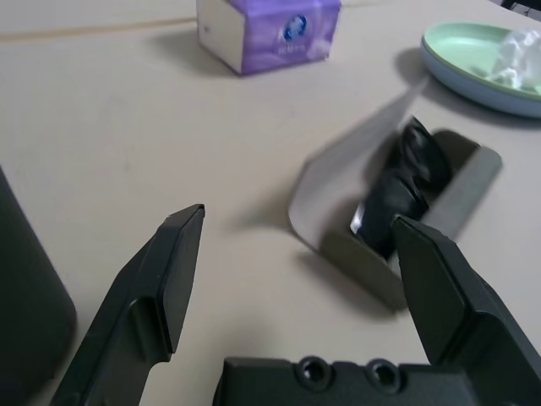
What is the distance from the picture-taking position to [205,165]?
0.24 metres

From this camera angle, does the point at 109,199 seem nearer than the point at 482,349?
No

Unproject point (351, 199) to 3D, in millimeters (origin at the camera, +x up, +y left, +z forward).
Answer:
(4, -58, 237)

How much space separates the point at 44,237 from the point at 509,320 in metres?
0.22

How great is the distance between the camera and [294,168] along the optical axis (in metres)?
0.25

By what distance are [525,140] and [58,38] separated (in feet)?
1.57

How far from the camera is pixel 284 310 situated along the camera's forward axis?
0.589ft

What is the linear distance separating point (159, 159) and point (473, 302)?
0.22m

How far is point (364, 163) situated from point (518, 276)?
0.413ft

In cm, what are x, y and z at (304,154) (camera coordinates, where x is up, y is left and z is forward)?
(4.0, -2.8, 26.6)

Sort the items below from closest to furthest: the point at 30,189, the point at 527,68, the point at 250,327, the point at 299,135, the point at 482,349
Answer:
the point at 482,349 → the point at 250,327 → the point at 30,189 → the point at 299,135 → the point at 527,68

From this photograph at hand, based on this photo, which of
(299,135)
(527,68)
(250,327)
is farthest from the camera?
(527,68)

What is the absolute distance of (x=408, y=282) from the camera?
0.363 feet

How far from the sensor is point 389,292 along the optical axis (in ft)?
0.58

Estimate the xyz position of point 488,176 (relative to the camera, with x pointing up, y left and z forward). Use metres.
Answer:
(0.020, -0.154, 0.233)

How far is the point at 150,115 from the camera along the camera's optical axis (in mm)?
277

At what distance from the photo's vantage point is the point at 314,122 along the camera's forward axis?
297mm

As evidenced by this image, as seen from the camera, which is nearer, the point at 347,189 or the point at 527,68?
the point at 347,189

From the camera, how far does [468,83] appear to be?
339mm

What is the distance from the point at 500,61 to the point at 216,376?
43.8 cm

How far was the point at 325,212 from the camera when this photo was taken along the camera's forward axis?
224 mm

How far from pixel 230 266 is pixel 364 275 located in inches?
2.98
